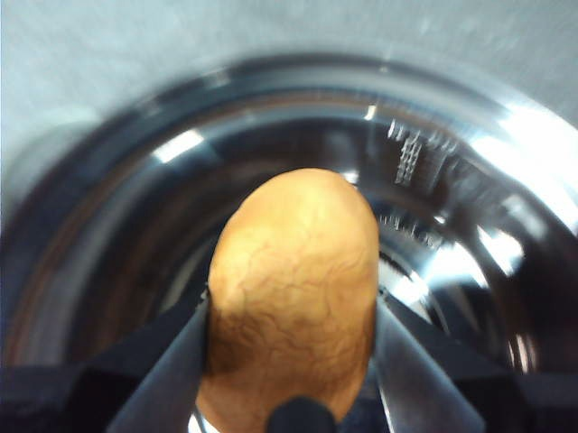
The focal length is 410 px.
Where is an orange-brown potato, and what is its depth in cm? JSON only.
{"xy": [293, 302], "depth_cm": 10.2}
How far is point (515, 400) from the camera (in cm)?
6.3
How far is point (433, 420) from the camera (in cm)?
8.8
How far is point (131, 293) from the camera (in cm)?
19.3
